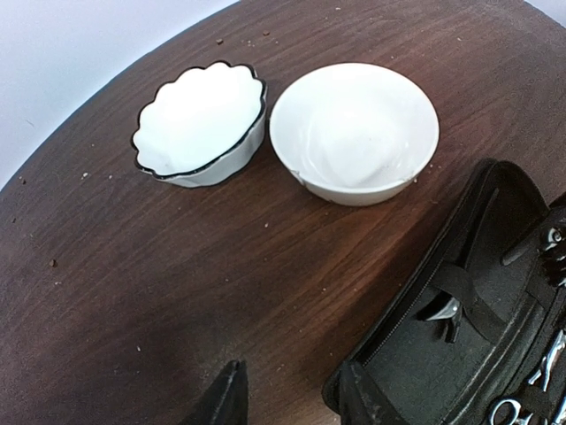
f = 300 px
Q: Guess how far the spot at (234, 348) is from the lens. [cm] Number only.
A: 21.3
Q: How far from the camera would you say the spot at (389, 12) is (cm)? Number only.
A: 32.8
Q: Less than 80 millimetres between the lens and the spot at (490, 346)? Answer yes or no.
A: No.
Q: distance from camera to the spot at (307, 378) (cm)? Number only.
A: 19.5
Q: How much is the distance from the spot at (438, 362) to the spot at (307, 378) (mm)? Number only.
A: 93
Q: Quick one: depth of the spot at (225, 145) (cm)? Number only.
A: 27.8
